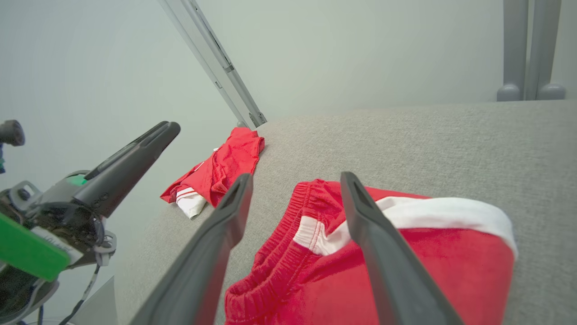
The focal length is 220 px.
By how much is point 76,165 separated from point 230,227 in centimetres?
102.2

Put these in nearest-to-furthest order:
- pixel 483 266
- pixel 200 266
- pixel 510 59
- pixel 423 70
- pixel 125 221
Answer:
pixel 200 266 → pixel 483 266 → pixel 510 59 → pixel 423 70 → pixel 125 221

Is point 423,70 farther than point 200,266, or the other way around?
point 423,70

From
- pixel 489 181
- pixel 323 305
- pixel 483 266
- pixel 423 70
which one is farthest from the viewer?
pixel 423 70

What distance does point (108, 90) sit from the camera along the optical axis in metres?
0.80

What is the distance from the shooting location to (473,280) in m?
0.10

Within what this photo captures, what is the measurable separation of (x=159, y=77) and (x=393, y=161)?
3.216ft

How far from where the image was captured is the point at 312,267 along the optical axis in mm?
158

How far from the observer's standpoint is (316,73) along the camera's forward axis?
2.522 ft

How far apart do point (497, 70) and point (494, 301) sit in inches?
21.50

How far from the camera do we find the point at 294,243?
173 millimetres

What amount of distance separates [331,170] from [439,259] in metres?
0.17

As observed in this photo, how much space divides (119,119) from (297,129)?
0.78 m

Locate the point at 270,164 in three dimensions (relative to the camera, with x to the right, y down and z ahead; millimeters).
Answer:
(-30, 3, 369)

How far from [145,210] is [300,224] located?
99.2cm

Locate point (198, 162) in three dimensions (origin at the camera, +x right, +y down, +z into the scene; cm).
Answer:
(-42.1, 0.1, 104.0)

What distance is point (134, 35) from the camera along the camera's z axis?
2.698 ft

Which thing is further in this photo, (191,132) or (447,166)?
(191,132)

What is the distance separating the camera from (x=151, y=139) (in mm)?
170

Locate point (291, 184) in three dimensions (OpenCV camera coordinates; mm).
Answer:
(4, 30, 293)

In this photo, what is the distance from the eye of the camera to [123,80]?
2.705 feet

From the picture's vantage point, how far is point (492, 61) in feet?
1.44

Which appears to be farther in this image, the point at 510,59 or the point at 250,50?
the point at 250,50
